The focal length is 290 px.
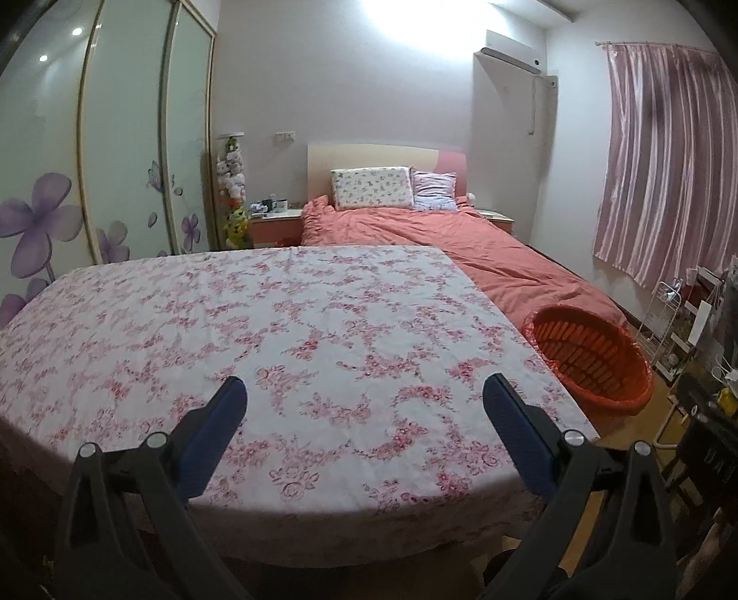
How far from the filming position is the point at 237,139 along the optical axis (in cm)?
191.0

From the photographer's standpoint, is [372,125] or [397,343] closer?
[397,343]

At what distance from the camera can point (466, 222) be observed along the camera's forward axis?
80.49 inches

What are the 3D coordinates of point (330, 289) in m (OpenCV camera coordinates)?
(-0.064, -0.017, 0.478)

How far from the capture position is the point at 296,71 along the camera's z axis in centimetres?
181.0

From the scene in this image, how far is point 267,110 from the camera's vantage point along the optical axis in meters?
1.93

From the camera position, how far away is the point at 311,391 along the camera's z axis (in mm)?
280

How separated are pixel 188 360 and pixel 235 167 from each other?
2.18 metres

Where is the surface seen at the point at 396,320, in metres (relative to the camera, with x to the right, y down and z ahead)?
(0.038, 0.028, 0.406)

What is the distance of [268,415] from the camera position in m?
0.25

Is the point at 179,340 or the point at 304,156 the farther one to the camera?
the point at 304,156

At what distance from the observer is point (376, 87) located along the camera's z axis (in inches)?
79.37

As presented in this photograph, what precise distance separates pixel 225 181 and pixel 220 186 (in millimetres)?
69

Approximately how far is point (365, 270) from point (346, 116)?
7.161 feet

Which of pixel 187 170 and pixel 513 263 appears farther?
pixel 187 170

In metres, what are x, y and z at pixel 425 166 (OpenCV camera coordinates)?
(0.506, -1.204, 2.364)

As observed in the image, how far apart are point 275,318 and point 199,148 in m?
2.23

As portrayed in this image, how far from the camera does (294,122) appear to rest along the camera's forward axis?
6.692 feet

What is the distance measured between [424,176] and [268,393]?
2.47 meters

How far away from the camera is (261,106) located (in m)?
1.90

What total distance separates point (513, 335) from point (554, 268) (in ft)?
4.29

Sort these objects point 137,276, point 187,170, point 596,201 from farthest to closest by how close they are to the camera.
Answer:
1. point 596,201
2. point 187,170
3. point 137,276

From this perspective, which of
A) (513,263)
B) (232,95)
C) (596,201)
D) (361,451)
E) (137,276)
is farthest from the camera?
(596,201)
